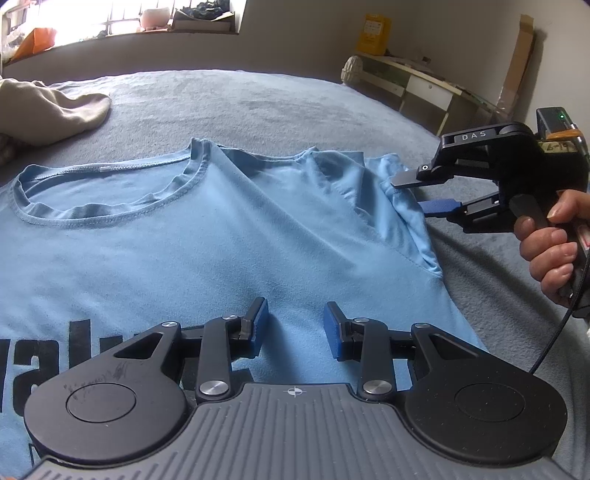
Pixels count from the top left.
what depth is the light-blue T-shirt near column 229, row 229 at
Measure in inches. A rough figure will do. Use a full sentence.
The distance between the lens and the light-blue T-shirt near column 229, row 229 is 8 inches.
what depth is pixel column 182, row 344 at
Measure in inches. A rough figure will do. Use a full sentence.
The distance between the lens and pixel column 182, row 344 is 3 inches.
what depth is the grey bed near column 257, row 99 at
Measure in inches. A rough figure will do. Use a full sentence.
The distance between the lens and the grey bed near column 257, row 99 is 19 inches.
what depth is pixel column 366, row 55 at
Measure in inches. A rough figure will do. Use a full sentence.
The distance between the lens and pixel column 366, row 55 is 52 inches.
what depth is pixel column 500, row 134 at
Measure in inches. A rough figure will do. Use a full sentence.
The distance between the lens and pixel column 500, row 134 is 6 inches.
what depth is pixel column 360, row 43 at
Measure in inches. A rough figure will do. Use a full sentence.
The distance between the lens and pixel column 360, row 43 is 52 inches.
What distance separates pixel column 196, row 269 from the camera (inches)? A rough figure will do. Use a full sentence.
From where the picture was taken, pixel column 196, row 269 is about 7 inches away.
